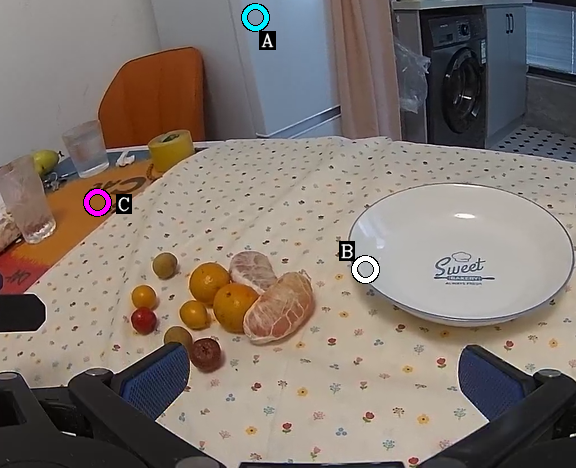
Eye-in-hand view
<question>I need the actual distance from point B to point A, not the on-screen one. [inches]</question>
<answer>38.0 inches</answer>
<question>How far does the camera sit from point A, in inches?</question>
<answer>41.8 inches</answer>
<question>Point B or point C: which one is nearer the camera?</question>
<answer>Point B</answer>
